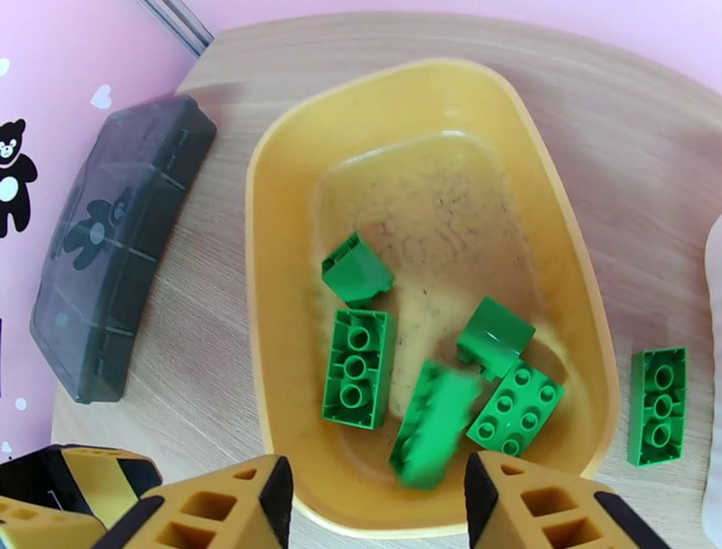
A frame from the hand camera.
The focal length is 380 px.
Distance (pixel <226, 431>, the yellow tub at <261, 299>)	126mm
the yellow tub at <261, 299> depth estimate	192mm
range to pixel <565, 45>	240mm
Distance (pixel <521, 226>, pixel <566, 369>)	89mm
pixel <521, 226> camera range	215mm
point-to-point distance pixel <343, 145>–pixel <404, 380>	162mm
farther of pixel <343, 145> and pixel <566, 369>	Pixel <343, 145>
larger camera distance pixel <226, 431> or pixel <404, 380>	Pixel <226, 431>
